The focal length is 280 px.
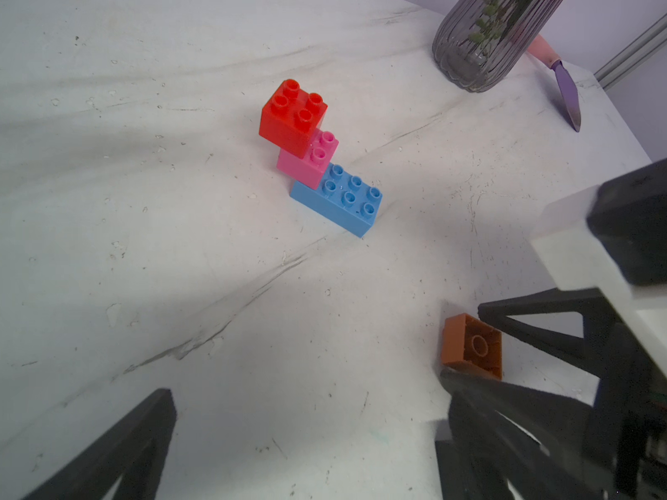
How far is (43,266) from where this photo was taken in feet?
0.45

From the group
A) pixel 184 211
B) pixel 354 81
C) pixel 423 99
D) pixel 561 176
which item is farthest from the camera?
pixel 561 176

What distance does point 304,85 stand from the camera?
0.27 meters

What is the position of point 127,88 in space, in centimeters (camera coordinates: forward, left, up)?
(19.4, 15.1, 11.0)

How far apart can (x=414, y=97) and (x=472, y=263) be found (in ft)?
0.62

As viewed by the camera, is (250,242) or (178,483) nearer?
(178,483)

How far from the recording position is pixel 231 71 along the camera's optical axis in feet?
0.78

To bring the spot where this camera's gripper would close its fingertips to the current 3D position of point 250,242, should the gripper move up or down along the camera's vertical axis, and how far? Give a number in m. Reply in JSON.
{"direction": "up", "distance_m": 0.054}

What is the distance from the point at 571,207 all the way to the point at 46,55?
320 millimetres

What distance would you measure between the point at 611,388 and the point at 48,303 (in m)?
0.27

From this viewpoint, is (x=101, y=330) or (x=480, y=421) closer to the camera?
(x=480, y=421)

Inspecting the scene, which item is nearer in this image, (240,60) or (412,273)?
(412,273)

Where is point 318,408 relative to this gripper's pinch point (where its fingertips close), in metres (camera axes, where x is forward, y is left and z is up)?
(0.067, 0.003, -0.036)

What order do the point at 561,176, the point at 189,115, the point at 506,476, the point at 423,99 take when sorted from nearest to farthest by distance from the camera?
the point at 506,476 → the point at 189,115 → the point at 423,99 → the point at 561,176

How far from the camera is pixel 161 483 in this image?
125 millimetres

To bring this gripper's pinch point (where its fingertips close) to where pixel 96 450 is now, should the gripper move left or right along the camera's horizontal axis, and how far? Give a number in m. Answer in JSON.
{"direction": "left", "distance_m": 0.051}

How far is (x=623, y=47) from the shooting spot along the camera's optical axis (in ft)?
1.92

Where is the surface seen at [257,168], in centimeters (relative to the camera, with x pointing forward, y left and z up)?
(21.0, 5.8, 5.8)

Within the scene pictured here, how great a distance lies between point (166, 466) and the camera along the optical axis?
12.8 centimetres

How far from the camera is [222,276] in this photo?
17.0 cm

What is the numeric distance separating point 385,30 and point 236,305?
37.6 centimetres

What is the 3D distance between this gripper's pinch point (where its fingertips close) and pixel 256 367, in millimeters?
75

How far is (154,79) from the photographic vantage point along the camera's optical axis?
8.08 inches

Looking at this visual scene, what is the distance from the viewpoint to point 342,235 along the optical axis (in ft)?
0.71

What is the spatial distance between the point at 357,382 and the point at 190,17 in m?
0.32

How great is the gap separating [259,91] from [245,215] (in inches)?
4.65

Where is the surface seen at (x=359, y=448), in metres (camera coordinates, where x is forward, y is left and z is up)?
(0.163, -0.014, -0.106)
